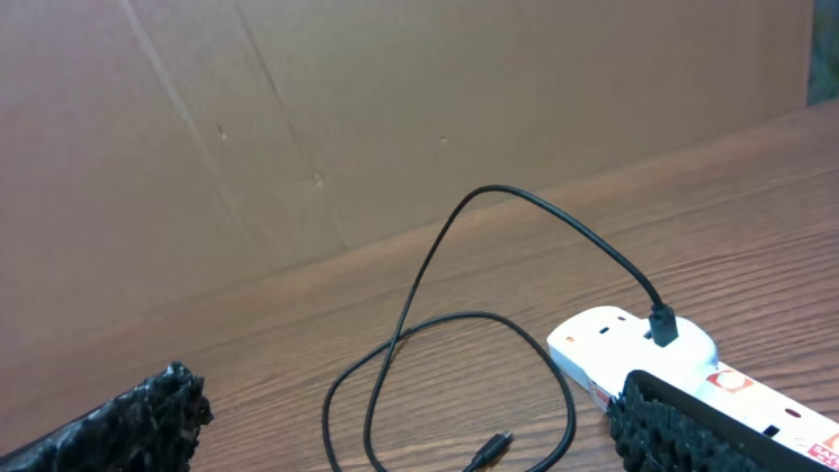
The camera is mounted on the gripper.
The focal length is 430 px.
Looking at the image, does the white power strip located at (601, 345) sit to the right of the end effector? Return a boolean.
True
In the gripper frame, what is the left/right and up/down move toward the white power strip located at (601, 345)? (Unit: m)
Right: 0.124 m, down: 0.116 m
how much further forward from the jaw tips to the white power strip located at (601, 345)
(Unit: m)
About 0.158 m
